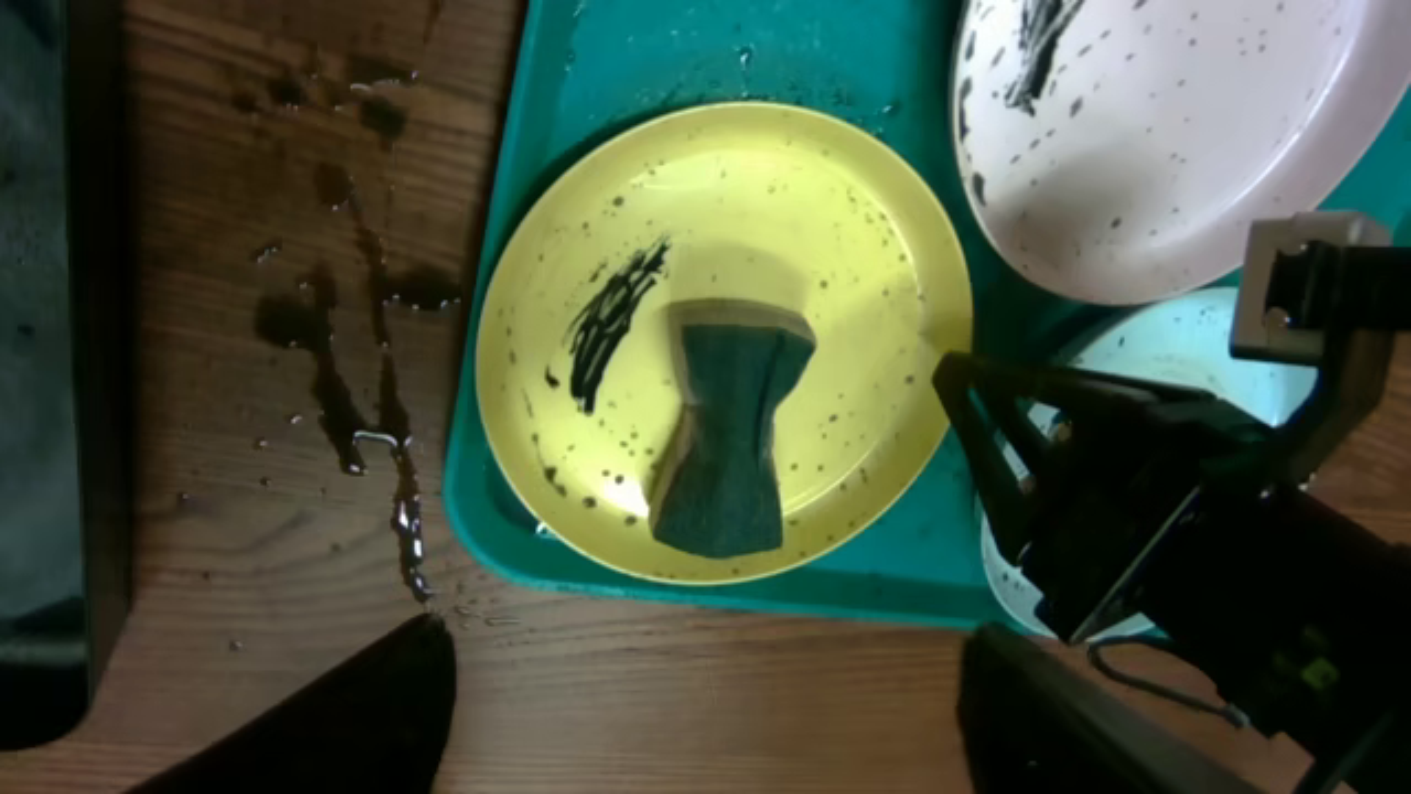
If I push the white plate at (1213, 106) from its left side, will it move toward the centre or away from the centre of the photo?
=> away from the centre
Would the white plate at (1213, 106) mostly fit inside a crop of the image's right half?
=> yes
